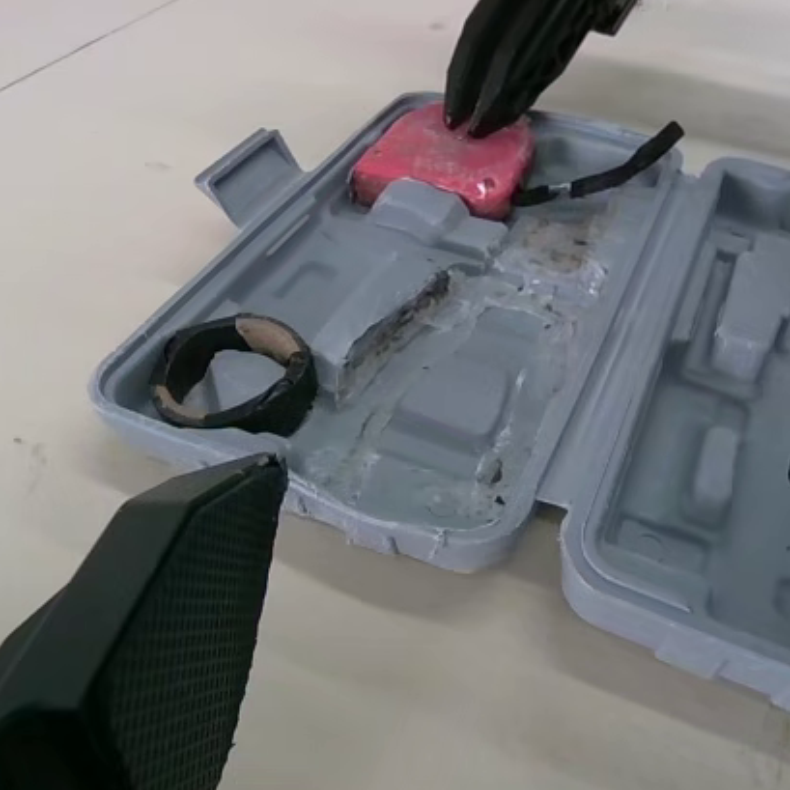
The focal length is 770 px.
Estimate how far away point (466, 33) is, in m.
0.276
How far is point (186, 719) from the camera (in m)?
0.071
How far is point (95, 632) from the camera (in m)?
0.061
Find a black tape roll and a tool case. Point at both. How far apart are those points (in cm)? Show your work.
Black tape roll: at (277, 412), depth ≈ 20.3 cm
Tool case: at (620, 356), depth ≈ 21.6 cm
Difference across the image ≈ 9.5 cm
Depth difference = 21.6 - 20.3 = 1.3 cm
Straight-line distance = √(difference across the image² + depth difference²) = √(9.5² + 1.3²) = 9.6 cm
